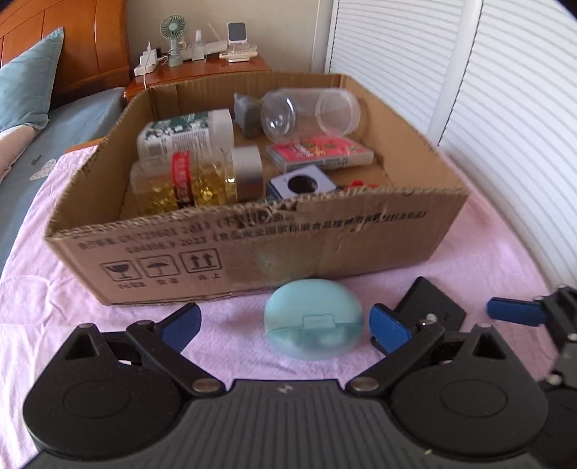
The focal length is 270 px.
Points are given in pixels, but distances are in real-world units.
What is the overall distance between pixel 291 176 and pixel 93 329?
12.8 centimetres

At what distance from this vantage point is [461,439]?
0.112ft

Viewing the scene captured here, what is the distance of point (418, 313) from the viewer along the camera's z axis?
16.0 cm

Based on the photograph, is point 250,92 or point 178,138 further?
point 250,92

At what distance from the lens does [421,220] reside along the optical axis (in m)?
0.142

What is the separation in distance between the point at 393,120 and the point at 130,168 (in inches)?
9.61

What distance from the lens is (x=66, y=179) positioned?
0.811ft

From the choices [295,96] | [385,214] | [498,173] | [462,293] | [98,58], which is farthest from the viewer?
[98,58]

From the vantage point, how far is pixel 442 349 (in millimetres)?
79

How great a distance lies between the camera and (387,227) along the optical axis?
5.58 inches

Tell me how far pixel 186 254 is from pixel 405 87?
0.766 metres

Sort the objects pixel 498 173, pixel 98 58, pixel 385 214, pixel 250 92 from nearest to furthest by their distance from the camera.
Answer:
1. pixel 385 214
2. pixel 250 92
3. pixel 498 173
4. pixel 98 58

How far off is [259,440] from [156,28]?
1205mm

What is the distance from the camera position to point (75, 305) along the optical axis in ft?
0.502

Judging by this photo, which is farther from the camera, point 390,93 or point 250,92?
point 390,93

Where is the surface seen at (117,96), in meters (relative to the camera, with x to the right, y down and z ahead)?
(-0.529, -0.459, 0.634)

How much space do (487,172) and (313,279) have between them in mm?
478

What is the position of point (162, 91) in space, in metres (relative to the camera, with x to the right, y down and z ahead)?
(-0.145, -0.179, 0.258)

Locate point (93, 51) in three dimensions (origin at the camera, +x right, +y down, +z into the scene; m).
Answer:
(-0.672, -0.675, 0.576)

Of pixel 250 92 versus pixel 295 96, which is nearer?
pixel 295 96

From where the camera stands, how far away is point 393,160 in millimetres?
218

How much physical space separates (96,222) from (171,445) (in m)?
0.168

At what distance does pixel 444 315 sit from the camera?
0.519ft
